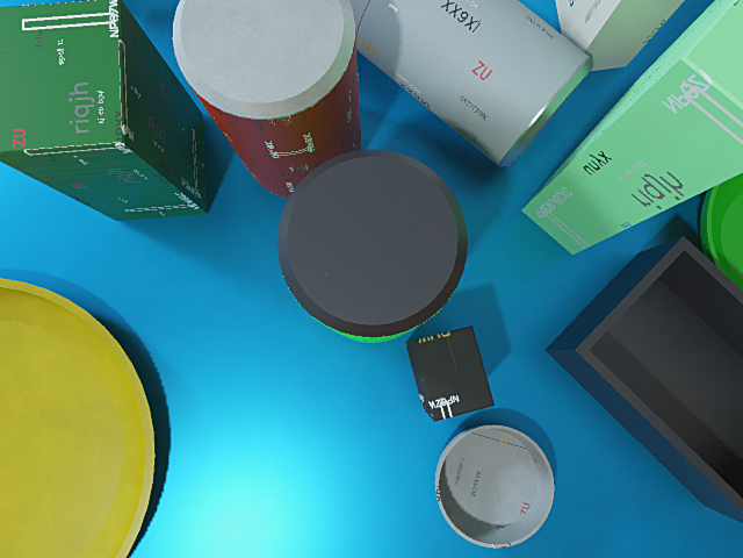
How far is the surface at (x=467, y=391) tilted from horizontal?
0 degrees

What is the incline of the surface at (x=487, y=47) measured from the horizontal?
14 degrees

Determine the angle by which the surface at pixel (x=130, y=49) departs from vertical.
0 degrees

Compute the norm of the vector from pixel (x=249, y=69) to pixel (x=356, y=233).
7 centimetres

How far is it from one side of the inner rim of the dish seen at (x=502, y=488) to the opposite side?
5 centimetres

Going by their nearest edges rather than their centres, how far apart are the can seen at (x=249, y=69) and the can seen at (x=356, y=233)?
2 centimetres

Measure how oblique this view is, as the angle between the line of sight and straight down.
7 degrees

